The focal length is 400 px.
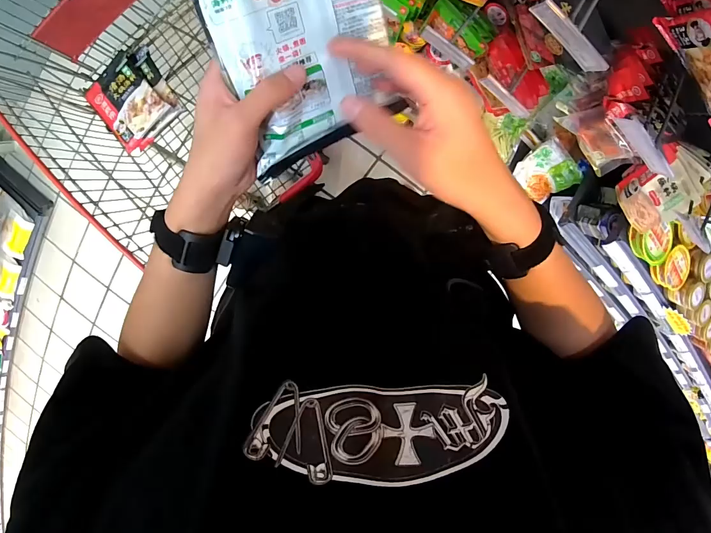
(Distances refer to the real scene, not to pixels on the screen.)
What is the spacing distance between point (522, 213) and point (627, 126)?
10.58 inches

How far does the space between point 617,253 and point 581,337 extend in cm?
53.6

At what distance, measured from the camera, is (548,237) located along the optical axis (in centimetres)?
26.3

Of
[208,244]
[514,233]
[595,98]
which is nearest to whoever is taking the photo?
[514,233]

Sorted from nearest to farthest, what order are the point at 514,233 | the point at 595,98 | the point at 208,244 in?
the point at 514,233, the point at 208,244, the point at 595,98

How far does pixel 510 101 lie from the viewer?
612mm

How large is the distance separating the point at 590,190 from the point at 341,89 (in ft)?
2.672

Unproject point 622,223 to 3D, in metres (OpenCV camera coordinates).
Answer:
(0.545, -0.091, 0.671)

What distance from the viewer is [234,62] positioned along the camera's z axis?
0.234 metres

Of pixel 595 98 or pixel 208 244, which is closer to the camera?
pixel 208 244

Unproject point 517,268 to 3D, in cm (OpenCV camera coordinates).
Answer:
(12.1, 0.1, 27.8)

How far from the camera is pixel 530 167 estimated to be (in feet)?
3.100

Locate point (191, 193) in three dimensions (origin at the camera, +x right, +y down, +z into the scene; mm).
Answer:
(-117, -53, 265)

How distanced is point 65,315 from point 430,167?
5.972 feet

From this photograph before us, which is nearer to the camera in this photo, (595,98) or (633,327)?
(633,327)

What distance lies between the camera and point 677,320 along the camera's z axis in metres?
0.725

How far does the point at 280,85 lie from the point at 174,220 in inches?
5.06

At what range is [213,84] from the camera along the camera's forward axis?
0.806ft

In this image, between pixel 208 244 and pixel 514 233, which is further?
pixel 208 244

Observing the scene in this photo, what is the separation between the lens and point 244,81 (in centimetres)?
24.4

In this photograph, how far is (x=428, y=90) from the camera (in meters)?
0.220

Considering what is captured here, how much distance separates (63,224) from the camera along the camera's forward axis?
1303mm

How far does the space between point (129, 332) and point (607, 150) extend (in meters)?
0.644
